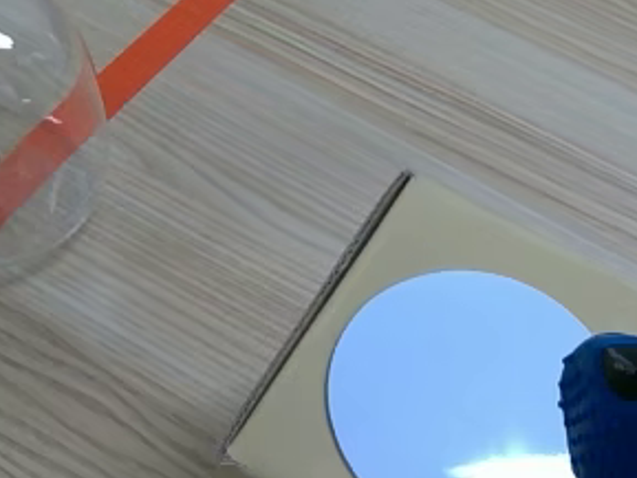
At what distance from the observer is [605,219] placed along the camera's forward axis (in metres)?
0.368

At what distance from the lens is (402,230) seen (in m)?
0.226

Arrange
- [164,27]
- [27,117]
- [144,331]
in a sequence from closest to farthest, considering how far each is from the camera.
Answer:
[27,117], [144,331], [164,27]

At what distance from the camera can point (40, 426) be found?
0.297 meters

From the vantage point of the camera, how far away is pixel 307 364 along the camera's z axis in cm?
20.3

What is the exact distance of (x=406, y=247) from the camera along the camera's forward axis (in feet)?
0.731

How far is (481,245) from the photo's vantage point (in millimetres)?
224

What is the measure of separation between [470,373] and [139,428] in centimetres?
14.3

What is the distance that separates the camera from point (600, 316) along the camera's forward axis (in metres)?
0.214

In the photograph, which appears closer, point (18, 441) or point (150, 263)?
point (18, 441)

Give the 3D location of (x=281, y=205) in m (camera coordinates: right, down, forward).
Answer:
(-0.015, -0.013, 0.359)

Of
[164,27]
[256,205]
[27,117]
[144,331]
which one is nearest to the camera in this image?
[27,117]

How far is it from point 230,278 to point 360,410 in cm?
15.0

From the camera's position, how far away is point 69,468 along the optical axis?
0.289m

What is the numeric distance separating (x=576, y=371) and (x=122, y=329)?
0.751 feet

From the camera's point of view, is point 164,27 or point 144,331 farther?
point 164,27

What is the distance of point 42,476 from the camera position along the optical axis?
0.286 meters

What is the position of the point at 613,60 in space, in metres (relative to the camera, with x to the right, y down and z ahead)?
(0.143, -0.086, 0.426)

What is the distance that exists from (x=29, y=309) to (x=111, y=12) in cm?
16.2

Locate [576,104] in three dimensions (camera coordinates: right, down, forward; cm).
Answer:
(12.0, -6.2, 40.6)

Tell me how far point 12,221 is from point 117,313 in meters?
0.051

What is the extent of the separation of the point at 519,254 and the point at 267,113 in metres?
0.189

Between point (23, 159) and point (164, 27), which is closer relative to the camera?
point (23, 159)
